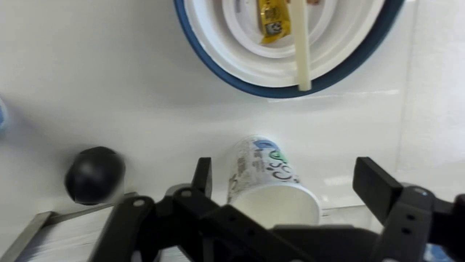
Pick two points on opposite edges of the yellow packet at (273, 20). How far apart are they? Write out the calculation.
Physical span ≈ 2.4 cm
Edges: (261, 21), (289, 19)
Apparent span = √((289 − 261)² + (21 − 19)²) = 28 px
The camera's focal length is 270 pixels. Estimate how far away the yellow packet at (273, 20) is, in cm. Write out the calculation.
Depth = focal length × physical span / apparent span = 270 × 2.4 / 28 = 23.1 cm
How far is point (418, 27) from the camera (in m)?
0.277
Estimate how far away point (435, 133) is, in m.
0.336
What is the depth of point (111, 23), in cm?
25.6
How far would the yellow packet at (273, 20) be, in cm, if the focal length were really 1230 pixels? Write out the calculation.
Depth = focal length × physical span / apparent span = 1230 × 2.4 / 28 = 105.4 cm
